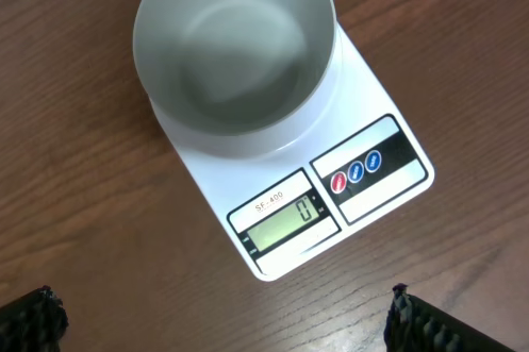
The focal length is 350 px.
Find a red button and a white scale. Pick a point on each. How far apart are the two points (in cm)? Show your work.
Red button: pixel (339, 181), depth ≈ 25.2 cm
White scale: pixel (294, 197), depth ≈ 25.5 cm
Gap across the image ≈ 3.4 cm
Depth gap = 25.5 - 25.2 = 0.3 cm
Straight-line distance = sqrt(gap across the image^2 + depth gap^2) = sqrt(3.4^2 + 0.3^2) = 3.4 cm
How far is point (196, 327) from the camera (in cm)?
28.1
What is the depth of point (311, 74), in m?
0.219
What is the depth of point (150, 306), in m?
0.287
